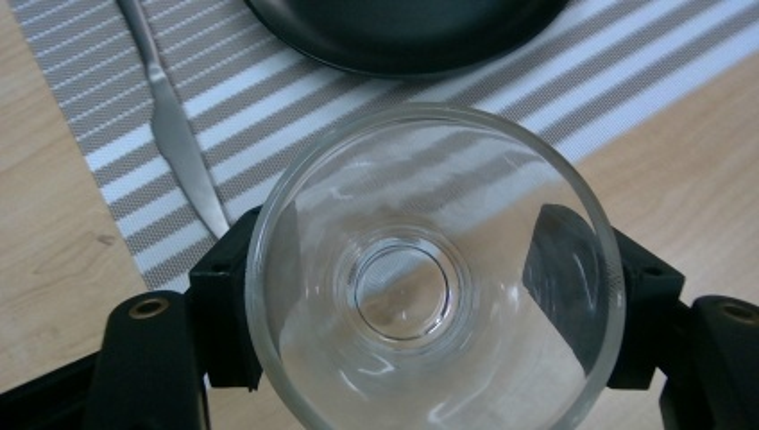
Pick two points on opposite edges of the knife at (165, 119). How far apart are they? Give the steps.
Actual size: about 2.1 cm
Opposite edges: (150, 126), (183, 112)
Apparent size = sqrt((183 - 150)^2 + (126 - 112)^2) = 36 px
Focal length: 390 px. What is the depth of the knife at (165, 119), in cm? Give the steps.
Distance = focal length * actual size / apparent size = 390 * 2.1 / 36 = 22.8 cm
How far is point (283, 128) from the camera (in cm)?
22.6
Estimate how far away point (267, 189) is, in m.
0.218
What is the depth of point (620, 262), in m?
0.075
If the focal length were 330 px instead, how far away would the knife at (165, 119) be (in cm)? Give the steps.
Distance = focal length * actual size / apparent size = 330 * 2.1 / 36 = 19.2 cm
